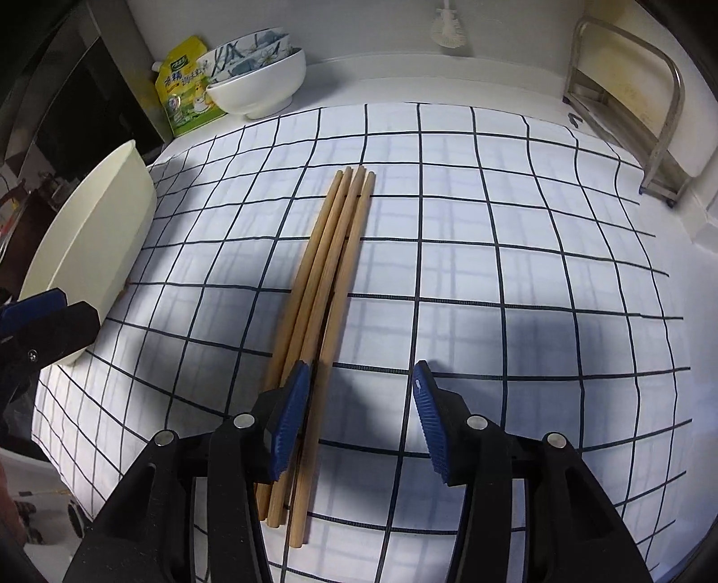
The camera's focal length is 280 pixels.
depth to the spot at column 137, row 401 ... 139 mm
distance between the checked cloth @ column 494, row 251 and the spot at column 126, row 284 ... 309 mm
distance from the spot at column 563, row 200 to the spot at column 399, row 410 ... 191 mm
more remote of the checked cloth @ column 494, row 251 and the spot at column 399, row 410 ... the checked cloth @ column 494, row 251
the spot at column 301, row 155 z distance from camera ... 217 mm
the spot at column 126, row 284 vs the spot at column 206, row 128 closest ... the spot at column 126, row 284
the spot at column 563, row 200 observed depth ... 157 mm
